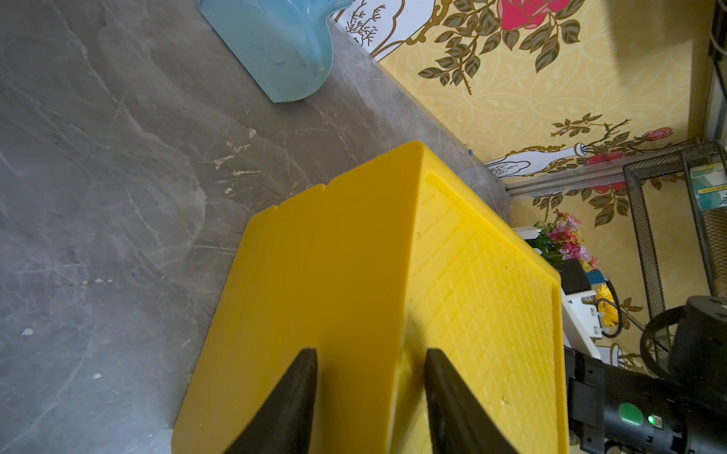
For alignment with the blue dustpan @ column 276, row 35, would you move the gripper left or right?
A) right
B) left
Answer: B) left
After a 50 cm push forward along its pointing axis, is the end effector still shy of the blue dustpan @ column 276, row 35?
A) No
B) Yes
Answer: A) No
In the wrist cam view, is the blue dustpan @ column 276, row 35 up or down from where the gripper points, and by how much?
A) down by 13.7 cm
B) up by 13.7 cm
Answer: B) up by 13.7 cm
